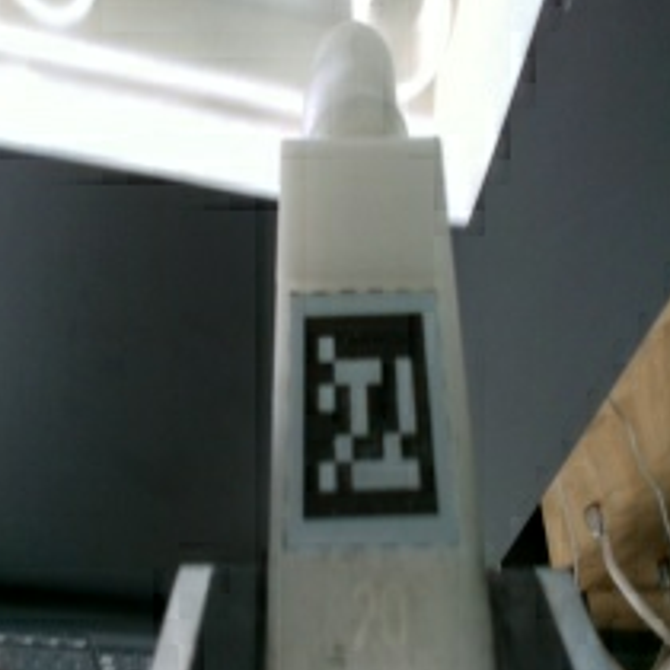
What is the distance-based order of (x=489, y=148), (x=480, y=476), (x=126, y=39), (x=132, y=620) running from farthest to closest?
(x=132, y=620)
(x=480, y=476)
(x=489, y=148)
(x=126, y=39)

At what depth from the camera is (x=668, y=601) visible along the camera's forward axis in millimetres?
2354

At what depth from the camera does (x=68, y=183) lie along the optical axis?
0.24 m

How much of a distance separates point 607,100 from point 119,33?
20.4 cm

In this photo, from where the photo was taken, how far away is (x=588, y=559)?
2314 millimetres

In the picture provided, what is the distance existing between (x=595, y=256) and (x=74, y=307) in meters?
0.28

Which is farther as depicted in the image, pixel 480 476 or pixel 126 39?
pixel 480 476

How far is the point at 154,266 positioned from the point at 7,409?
0.13 m

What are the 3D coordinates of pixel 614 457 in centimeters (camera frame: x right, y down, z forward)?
(106.4, 26.4, 192.7)

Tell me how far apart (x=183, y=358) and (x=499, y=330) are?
0.616 ft

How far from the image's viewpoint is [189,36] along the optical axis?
0.18m

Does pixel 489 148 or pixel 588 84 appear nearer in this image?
pixel 489 148

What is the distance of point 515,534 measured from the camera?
0.43 m

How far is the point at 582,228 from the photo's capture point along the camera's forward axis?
26.3 centimetres

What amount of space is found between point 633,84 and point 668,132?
0.03 m

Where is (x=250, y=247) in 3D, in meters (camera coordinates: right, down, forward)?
(-0.044, -0.025, 0.259)

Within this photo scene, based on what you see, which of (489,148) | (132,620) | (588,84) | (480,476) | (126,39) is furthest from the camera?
(132,620)

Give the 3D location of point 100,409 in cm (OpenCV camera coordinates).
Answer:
(-14.9, 2.7, 32.1)

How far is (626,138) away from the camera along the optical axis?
0.778 feet

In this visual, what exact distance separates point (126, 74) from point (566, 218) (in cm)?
20.9

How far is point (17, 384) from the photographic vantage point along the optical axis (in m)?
0.31

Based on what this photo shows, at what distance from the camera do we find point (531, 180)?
24.6cm

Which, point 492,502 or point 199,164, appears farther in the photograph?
point 492,502
